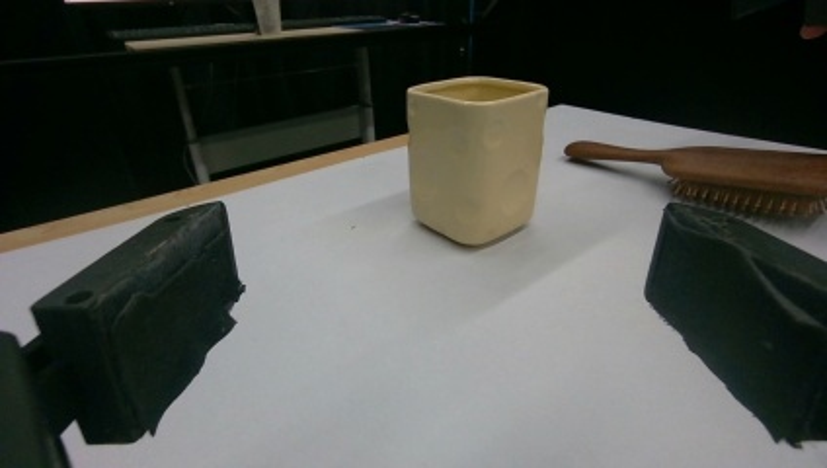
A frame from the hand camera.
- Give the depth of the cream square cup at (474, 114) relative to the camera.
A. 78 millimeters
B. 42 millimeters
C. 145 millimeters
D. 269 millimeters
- D. 269 millimeters
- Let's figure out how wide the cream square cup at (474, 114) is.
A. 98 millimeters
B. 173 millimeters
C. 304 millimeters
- A. 98 millimeters
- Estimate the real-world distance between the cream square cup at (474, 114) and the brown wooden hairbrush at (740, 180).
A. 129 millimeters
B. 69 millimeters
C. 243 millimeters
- C. 243 millimeters
